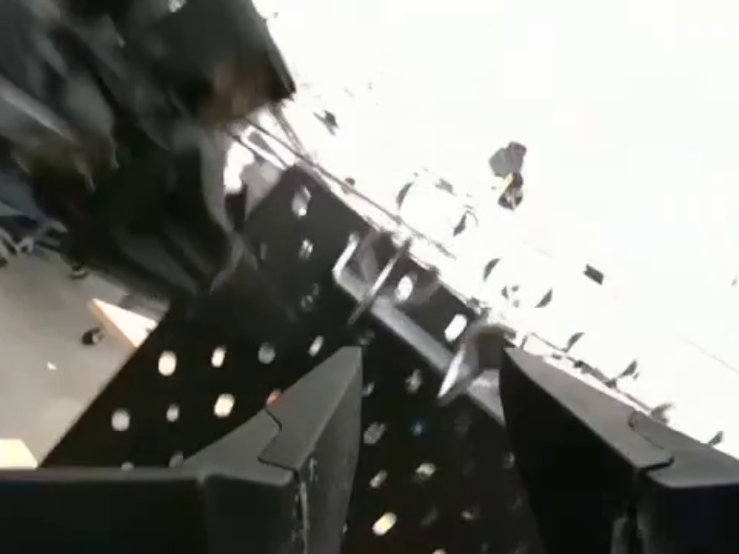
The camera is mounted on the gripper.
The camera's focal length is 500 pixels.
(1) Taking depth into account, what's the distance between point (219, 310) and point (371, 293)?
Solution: 57mm
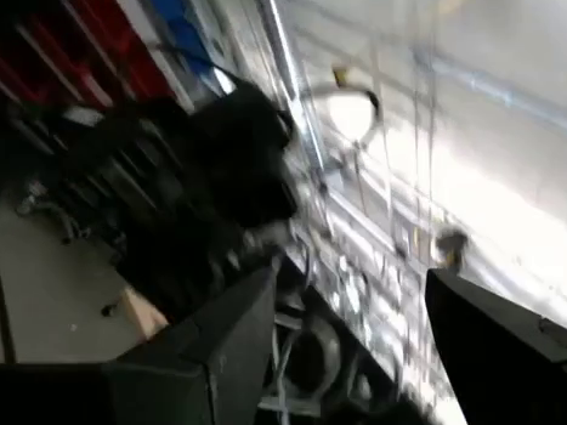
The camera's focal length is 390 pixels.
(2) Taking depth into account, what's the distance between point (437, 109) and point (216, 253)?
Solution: 3315mm
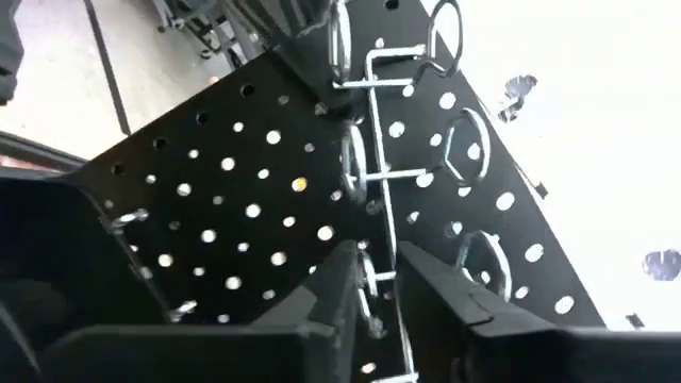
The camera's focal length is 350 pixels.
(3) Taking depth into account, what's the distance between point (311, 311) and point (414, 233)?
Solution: 95mm
